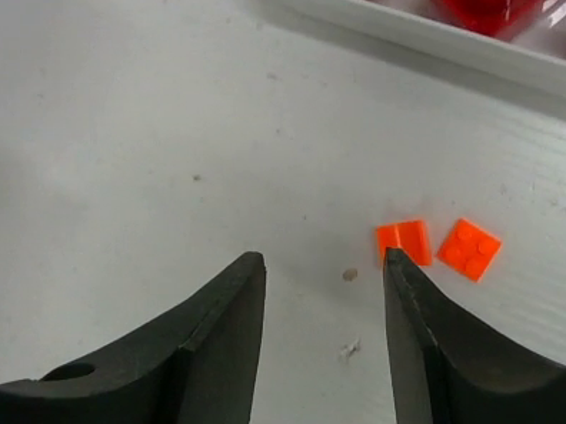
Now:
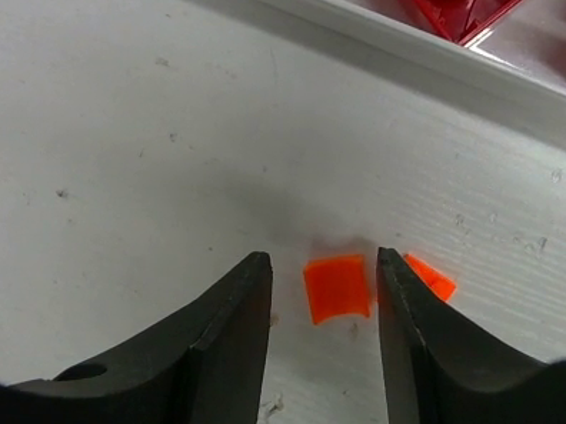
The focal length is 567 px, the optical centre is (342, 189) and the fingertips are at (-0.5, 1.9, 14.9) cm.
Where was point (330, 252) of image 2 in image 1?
[398, 217]
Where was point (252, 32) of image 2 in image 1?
[338, 50]
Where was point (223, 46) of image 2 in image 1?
[317, 61]
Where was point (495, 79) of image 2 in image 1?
[519, 66]
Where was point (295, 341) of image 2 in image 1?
[370, 292]
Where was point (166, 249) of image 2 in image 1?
[271, 218]
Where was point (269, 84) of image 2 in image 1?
[350, 88]
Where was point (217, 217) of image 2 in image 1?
[311, 192]
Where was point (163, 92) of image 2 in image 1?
[272, 98]
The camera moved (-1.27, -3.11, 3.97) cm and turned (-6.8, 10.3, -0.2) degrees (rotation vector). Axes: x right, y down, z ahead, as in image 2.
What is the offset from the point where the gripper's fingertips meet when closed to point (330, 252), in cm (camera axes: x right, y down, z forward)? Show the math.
Match in image 1: (398, 217)
Lens distortion: small
Corrected for the turn = (398, 217) rotated by (6.8, -10.3, 0.2) degrees = (296, 149)
Shift in y = 149 - 252 = -103 px
Pixels from centre = 149 - 189 = -40 px
Depth = (focal length * move down - pixels from centre * move ahead) / shift = (567 * (-3.11) - (-40) * 3.97) / (-103) = (-1763.37 - (-158.8)) / (-103) = -1604.57 / (-103) = 15.6 cm
Right of the camera = (x - centre x) * depth / focal length = (330 - 342) * 15.6 / 567 = -0.3 cm
Down from the camera = (y - centre y) * depth / focal length = (252 - 189) * 15.6 / 567 = 1.7 cm
Offset = (right, down, depth) - fingertips = (-0.3, 1.7, 15.6) - (-0.5, 1.9, 14.9) = (0.2, -0.2, 0.7) cm
Between the fingers? maybe
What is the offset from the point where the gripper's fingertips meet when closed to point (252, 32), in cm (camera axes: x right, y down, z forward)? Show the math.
Match in image 1: (338, 50)
Lens distortion: small
Corrected for the turn = (338, 50) rotated by (6.8, -10.3, 0.2) degrees = (233, -27)
Shift in y = -27 - 32 = -59 px
Pixels from centre = -27 - 189 = -216 px
Depth = (focal length * move down - pixels from centre * move ahead) / shift = (567 * (-3.11) - (-216) * 3.97) / (-59) = (-1763.37 - (-857.52)) / (-59) = -905.85 / (-59) = 15.4 cm
Right of the camera = (x - centre x) * depth / focal length = (252 - 342) * 15.4 / 567 = -2.4 cm
Down from the camera = (y - centre y) * depth / focal length = (32 - 189) * 15.4 / 567 = -4.3 cm
Offset = (right, down, depth) - fingertips = (-2.4, -4.3, 15.4) - (-0.5, 1.9, 14.9) = (-1.9, -6.2, 0.5) cm
Between the fingers? no
